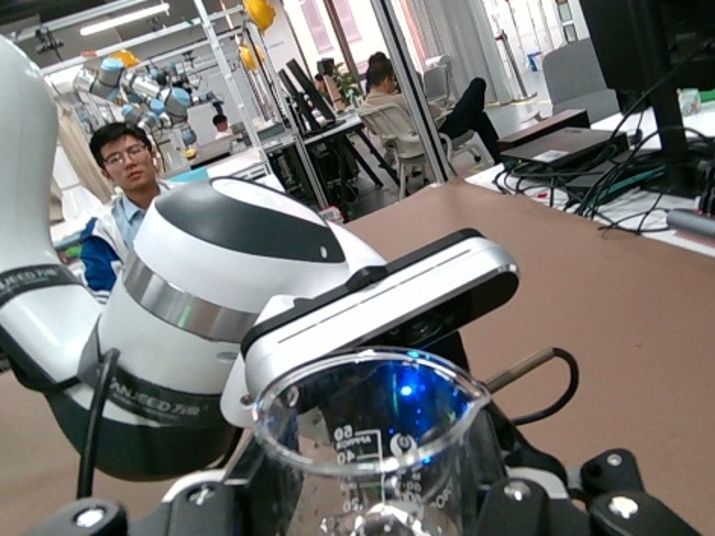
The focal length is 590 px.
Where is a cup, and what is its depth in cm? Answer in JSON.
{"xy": [363, 428], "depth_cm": 15.9}
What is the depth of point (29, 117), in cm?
36.4
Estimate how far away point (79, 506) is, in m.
0.11
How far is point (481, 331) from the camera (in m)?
0.72
